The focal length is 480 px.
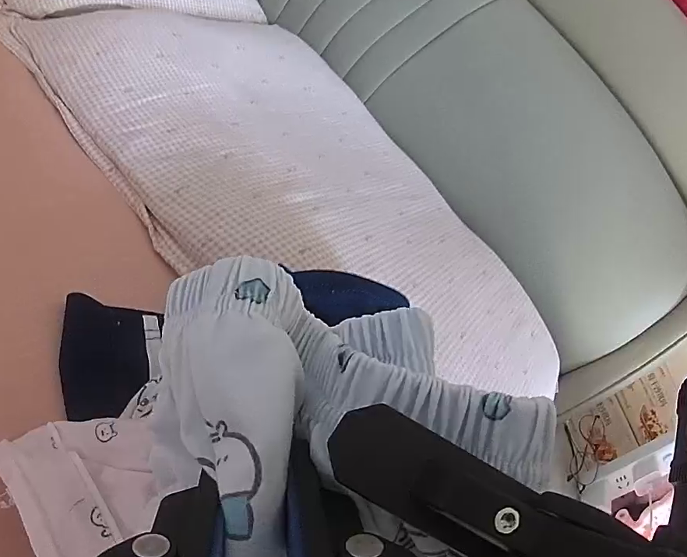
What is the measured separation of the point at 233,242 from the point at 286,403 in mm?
237

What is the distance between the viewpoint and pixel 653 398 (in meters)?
0.61

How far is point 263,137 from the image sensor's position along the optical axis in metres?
0.44

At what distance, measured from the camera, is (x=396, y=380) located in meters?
0.12

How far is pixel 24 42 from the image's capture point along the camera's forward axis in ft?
1.14

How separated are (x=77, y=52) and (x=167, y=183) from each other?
0.596 ft

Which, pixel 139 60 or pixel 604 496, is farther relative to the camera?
pixel 604 496

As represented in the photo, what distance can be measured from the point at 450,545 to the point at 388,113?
0.60 metres

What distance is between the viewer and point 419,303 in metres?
0.39

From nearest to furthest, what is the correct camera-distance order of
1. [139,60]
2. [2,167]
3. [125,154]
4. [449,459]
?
1. [449,459]
2. [2,167]
3. [125,154]
4. [139,60]

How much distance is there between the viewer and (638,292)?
538 millimetres

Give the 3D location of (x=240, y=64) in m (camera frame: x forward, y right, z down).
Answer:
(0.497, -0.107, -0.245)

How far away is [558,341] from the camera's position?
1.925 ft

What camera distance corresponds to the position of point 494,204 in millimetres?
586

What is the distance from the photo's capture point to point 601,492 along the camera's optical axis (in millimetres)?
543

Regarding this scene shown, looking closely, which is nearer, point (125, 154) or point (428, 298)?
point (125, 154)

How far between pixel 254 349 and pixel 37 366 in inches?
6.73

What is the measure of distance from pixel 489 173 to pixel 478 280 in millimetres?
166

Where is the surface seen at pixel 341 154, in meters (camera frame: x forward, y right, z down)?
(0.511, 0.001, -0.134)

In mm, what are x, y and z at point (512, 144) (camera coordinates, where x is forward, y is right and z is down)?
(561, 214, -169)

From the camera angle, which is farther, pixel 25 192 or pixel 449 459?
pixel 25 192

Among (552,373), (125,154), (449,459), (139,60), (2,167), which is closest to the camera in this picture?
(449,459)

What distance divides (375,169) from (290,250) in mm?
229
